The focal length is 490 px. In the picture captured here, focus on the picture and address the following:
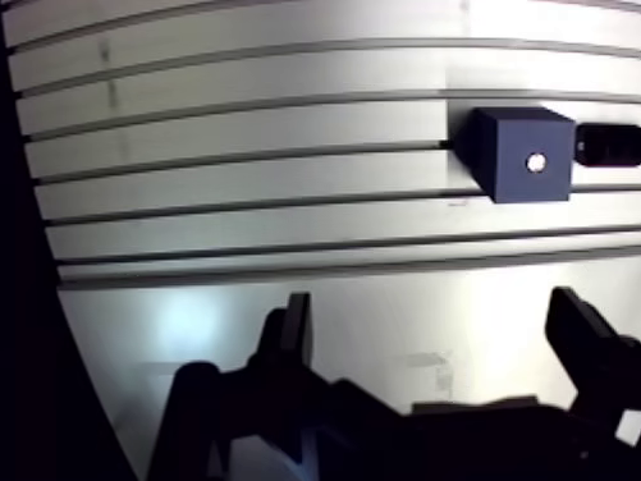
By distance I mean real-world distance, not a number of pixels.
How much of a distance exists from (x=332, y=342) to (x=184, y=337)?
168 millimetres

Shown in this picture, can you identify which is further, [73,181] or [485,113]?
[73,181]

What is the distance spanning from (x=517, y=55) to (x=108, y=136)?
41.2cm

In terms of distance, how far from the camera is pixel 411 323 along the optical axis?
1.729 ft

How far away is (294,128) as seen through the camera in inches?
17.94

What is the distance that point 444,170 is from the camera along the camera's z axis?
46.9cm

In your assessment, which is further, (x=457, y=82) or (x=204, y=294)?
(x=204, y=294)

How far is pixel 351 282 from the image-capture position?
507 millimetres

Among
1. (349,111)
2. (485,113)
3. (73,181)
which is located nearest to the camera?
(485,113)

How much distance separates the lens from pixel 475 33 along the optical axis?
0.411 m

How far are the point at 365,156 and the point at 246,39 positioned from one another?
160mm

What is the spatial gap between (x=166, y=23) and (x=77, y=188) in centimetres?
20.1

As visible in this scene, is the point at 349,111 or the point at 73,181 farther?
the point at 73,181

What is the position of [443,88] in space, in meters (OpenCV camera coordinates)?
(0.114, -0.143, 0.436)

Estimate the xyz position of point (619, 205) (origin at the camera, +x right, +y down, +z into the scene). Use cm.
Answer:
(33.5, -4.1, 47.6)

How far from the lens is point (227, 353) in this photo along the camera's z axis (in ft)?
1.810

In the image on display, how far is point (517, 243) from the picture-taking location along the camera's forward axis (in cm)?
50.1

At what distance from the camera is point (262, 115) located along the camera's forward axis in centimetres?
45.1

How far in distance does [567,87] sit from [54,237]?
0.578 meters

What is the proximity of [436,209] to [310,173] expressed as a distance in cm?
13.2

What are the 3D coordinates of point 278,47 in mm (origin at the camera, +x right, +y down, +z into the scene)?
(-40, -178, 431)

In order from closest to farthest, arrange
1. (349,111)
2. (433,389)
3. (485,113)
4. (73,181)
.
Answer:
(485,113) < (349,111) < (73,181) < (433,389)

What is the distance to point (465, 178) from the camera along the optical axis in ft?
1.549
